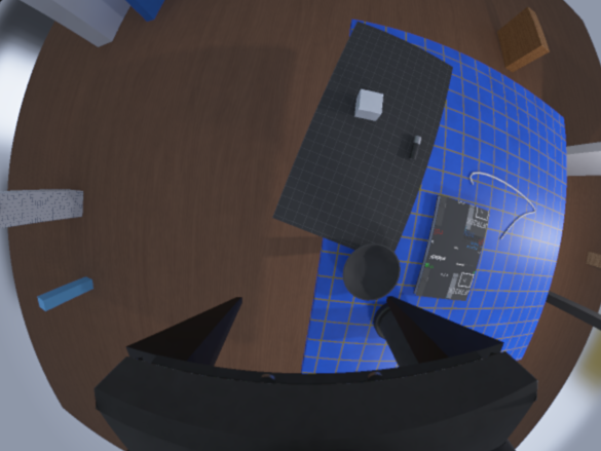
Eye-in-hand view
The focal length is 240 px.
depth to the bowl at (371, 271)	0.44 metres
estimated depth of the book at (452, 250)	0.42 metres
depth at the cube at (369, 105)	0.37 metres
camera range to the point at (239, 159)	1.33 metres
